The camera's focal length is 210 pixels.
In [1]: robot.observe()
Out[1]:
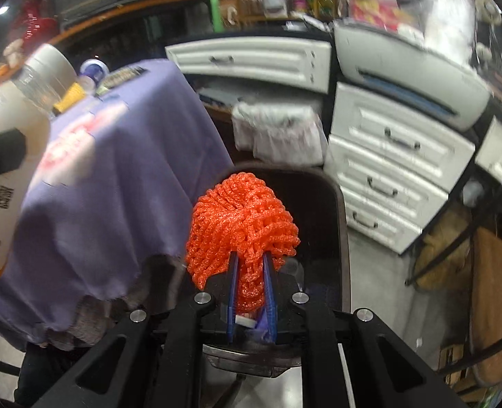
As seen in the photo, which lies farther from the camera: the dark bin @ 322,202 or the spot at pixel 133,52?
The spot at pixel 133,52.
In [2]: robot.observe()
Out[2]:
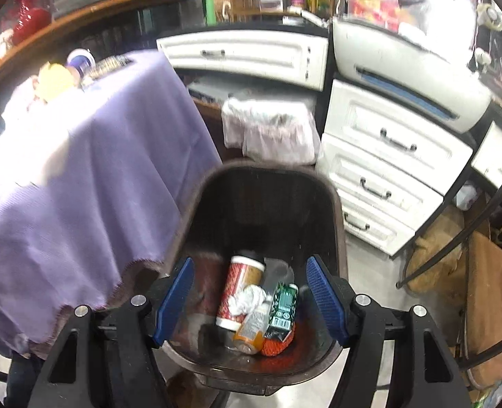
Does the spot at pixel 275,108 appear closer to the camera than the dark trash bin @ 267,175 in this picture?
No.
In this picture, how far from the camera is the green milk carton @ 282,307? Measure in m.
0.349 metres.
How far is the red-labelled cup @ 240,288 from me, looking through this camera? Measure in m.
0.417 metres.
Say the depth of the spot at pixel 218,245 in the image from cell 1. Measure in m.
0.121 metres.
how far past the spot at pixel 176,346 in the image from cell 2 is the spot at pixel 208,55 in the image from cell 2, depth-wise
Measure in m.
0.426 metres.
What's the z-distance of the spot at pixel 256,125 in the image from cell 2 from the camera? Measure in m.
0.659 metres.
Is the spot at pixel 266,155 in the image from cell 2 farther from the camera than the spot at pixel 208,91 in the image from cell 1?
No.
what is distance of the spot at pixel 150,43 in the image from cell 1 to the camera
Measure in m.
1.146 metres.
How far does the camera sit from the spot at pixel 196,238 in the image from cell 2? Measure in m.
0.291 metres.
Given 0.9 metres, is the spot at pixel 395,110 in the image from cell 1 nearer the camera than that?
Yes.
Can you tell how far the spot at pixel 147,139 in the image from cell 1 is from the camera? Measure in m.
0.221 metres.
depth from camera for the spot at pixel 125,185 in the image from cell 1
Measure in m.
0.208 metres.
